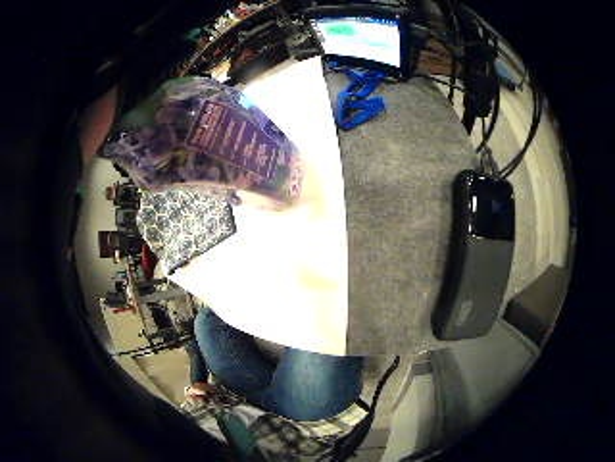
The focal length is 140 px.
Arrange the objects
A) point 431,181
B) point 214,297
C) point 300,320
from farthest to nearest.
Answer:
1. point 214,297
2. point 300,320
3. point 431,181

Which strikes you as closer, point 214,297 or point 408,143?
point 408,143

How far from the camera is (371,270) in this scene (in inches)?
4.92

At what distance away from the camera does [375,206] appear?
0.412ft

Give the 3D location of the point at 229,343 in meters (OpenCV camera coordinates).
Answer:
(-0.229, 0.337, 0.288)

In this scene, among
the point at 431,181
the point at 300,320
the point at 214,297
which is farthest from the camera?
the point at 214,297

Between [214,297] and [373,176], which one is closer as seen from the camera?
[373,176]

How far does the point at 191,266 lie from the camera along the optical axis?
23.4 centimetres

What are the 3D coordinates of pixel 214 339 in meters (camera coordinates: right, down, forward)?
(-0.264, 0.317, 0.269)

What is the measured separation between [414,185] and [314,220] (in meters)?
0.100

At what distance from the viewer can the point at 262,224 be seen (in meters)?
0.168

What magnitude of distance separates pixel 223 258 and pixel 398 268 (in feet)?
0.739

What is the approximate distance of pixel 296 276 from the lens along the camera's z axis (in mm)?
148

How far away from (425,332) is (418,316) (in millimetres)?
24

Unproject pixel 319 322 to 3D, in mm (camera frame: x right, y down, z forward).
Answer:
(8, 107, 136)

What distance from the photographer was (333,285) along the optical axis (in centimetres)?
13.3

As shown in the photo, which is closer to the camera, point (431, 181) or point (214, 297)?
point (431, 181)

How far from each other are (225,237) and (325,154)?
0.564ft

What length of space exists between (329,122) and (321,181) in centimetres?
6.8

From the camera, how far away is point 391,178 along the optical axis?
0.392ft

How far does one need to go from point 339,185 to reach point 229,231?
0.156 m

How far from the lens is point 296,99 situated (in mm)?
155

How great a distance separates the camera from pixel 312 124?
0.477ft
